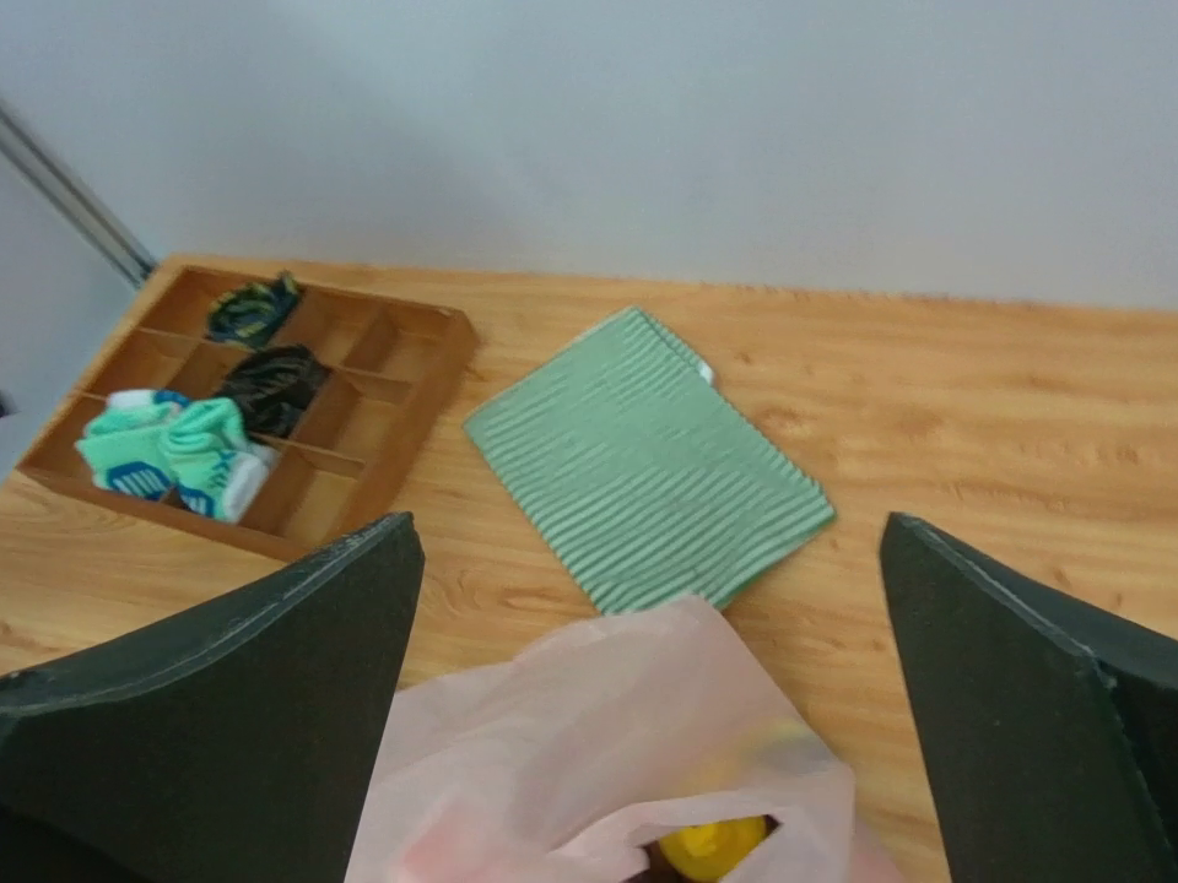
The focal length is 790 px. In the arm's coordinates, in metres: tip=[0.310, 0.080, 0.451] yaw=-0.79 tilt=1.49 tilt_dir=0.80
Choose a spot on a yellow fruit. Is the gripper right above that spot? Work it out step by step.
Yellow fruit: pixel (714, 845)
Where the gripper would land: (750, 833)
Offset right in the picture ≈ -0.020 m
Offset up in the picture ≈ -0.006 m
Picture right, in the arm's axes = (cos(yaw), sin(yaw)) = (cos(-0.79), sin(-0.79)) = (0.704, -0.710)
Picture up, in the arm's axes = (-sin(yaw), cos(yaw)) = (0.710, 0.704)
Move = offset right · picture right + offset up · picture up = -0.020 · (0.704, -0.710) + (-0.006) · (0.710, 0.704) = (-0.018, 0.010) m
Target = tip + move = (0.310, 0.080) + (-0.018, 0.010) = (0.292, 0.090) m
Length of the move = √((-0.018)² + 0.010²) = 0.021 m
Lined up (within 0.02 m)? 0.021 ≥ 0.02, so no
